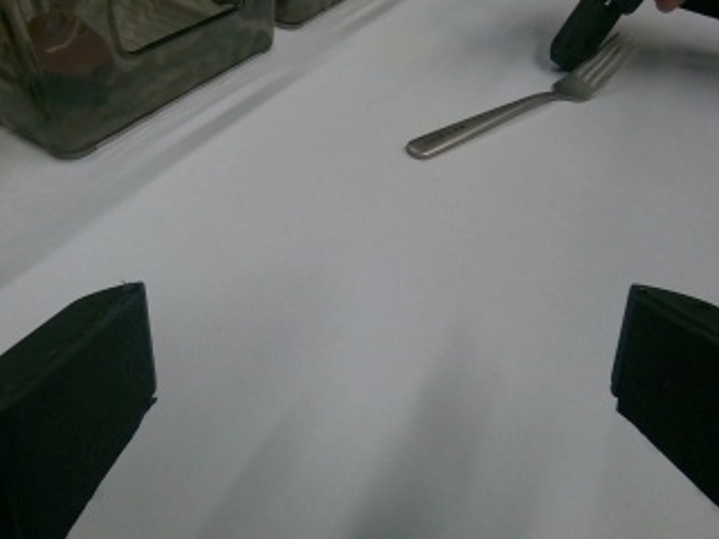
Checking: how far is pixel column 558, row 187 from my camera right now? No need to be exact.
24 centimetres
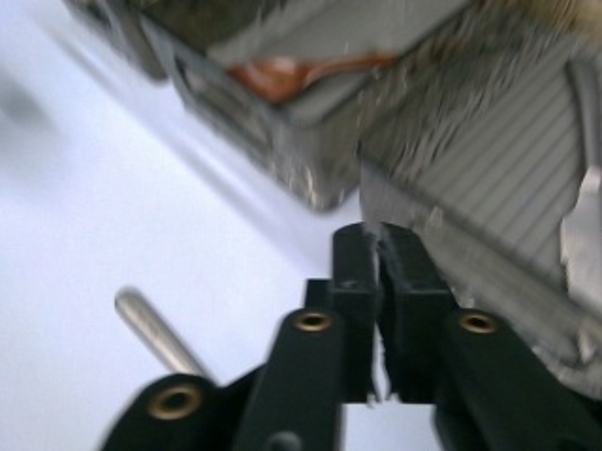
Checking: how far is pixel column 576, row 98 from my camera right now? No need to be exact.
26 centimetres
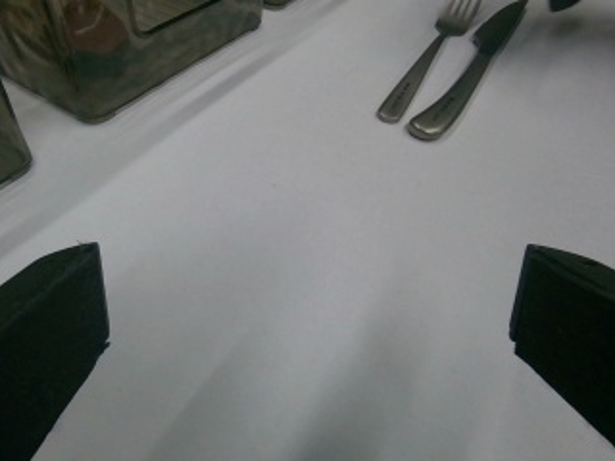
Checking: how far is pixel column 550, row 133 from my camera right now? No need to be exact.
25 centimetres
